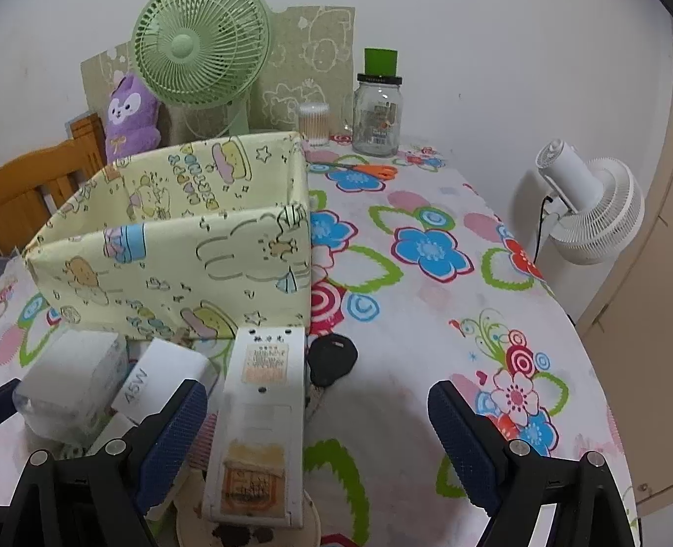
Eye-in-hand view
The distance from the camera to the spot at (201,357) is 16cm.
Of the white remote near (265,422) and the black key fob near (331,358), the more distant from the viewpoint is the black key fob.
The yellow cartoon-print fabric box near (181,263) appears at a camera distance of 15cm.
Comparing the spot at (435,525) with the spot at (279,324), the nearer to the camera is the spot at (435,525).
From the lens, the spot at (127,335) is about 18cm away.
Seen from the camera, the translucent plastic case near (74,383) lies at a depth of 12cm.
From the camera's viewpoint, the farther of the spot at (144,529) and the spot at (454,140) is the spot at (454,140).
